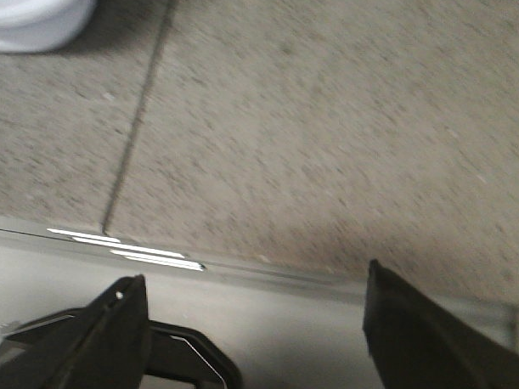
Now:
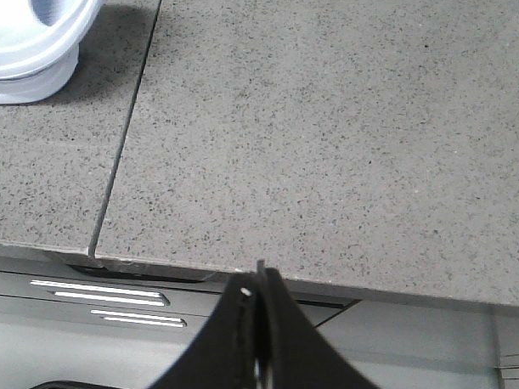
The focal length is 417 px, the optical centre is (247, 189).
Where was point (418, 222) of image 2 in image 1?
[482, 217]
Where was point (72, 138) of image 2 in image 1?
[85, 97]
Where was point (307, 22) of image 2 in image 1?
out of view
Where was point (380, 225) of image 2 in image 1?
[437, 218]
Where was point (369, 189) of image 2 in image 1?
[427, 174]
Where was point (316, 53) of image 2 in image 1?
out of view
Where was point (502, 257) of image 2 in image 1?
out of view
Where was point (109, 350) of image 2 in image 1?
hidden
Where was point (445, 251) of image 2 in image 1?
[510, 254]
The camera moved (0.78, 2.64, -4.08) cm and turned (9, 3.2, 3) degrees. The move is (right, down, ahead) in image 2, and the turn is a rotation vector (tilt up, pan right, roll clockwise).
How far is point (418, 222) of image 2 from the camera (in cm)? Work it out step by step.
Same point in image 1: (482, 217)
Lens distortion: small
Without the rotation = (482, 217) rotated by (-9, -3.2, -3) degrees = (459, 270)
Parallax in y = 270 − 222 = 48 px
Pixels from centre = 270 − 189 = 81 px
Depth = (focal length × move down − pixels from centre × move ahead) ÷ parallax = (417 × 2.64 − 81 × (-4.08)) ÷ 48 = (1100.88 − (-330.48)) ÷ 48 = 1431.36 ÷ 48 = 29.8 cm
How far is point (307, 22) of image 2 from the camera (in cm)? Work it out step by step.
Same point in image 1: out of view, so can't triangulate
Depth by eye ≈ 37.3 cm
